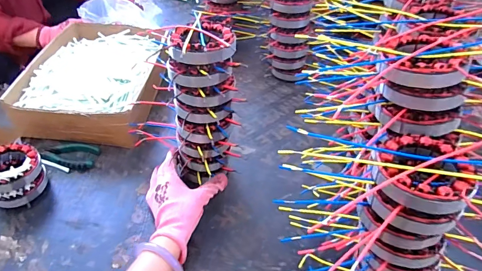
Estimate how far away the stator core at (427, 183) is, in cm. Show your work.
Opposite edges: (377, 173), (475, 173)
Physical size ≈ 9.7 cm
Apparent size = 475 - 377 = 98 px
Focal length ≈ 350 px
Depth = focal length · physical size / apparent size = 350 · 9.7 / 98 = 34.6 cm
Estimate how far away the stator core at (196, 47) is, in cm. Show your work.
Opposite edges: (168, 44), (236, 44)
Physical size ≈ 8.8 cm
Apparent size = 236 - 168 = 68 px
Depth = focal length · physical size / apparent size = 350 · 8.8 / 68 = 45.3 cm
